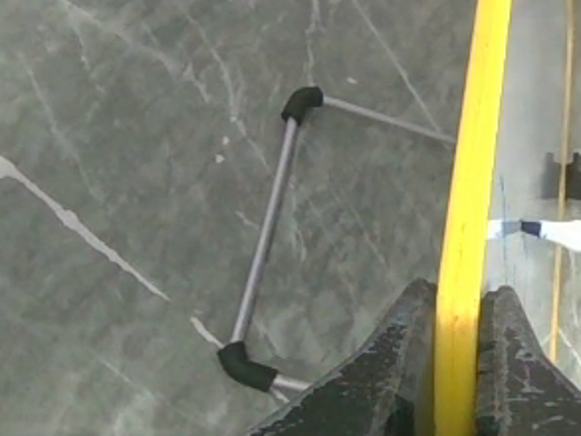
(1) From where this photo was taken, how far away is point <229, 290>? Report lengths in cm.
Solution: 38.7cm.
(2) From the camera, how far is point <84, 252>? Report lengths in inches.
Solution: 14.8in.
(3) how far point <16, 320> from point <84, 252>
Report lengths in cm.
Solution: 3.7cm.
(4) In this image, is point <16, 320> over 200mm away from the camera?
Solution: Yes.
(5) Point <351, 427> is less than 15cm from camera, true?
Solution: Yes.
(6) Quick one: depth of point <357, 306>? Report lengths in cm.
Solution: 40.3cm.
